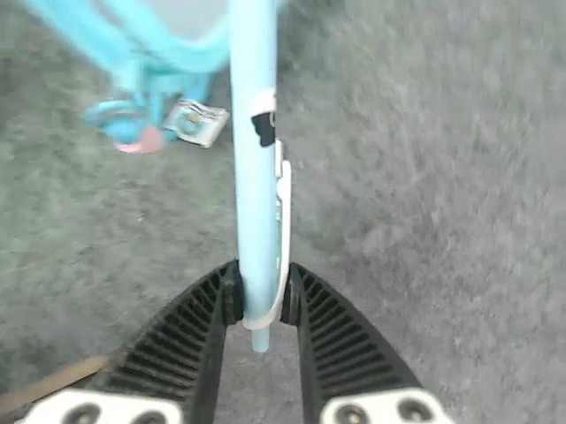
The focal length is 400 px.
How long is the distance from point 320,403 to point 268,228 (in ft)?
0.167

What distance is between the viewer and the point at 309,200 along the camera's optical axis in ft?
0.846

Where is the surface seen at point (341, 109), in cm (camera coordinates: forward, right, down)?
(26.2, 3.4, -6.7)

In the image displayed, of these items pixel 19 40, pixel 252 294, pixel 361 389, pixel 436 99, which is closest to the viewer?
pixel 361 389

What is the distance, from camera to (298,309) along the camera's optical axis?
0.120 metres

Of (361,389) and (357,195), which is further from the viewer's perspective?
(357,195)

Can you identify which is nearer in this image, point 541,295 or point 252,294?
point 252,294

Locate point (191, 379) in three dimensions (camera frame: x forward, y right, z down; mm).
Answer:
(85, -21, 36)

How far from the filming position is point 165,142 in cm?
23.8

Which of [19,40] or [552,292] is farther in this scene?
[552,292]

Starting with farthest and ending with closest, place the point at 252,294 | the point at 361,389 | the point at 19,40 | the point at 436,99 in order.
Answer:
the point at 436,99
the point at 19,40
the point at 252,294
the point at 361,389

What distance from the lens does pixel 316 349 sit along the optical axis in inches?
3.79

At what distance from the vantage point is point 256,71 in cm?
9.6

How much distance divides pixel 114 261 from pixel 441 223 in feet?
0.703

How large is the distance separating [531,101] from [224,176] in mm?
231

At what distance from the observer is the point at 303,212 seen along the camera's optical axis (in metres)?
0.257

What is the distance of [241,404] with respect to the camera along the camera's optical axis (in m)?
0.248

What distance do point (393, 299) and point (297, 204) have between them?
3.68 inches

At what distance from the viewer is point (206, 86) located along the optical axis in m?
0.243

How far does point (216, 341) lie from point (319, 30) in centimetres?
22.0

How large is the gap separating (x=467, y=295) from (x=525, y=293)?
49mm

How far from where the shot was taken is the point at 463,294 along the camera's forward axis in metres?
0.283

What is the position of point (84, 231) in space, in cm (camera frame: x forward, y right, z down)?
(22.9, -11.8, 1.1)
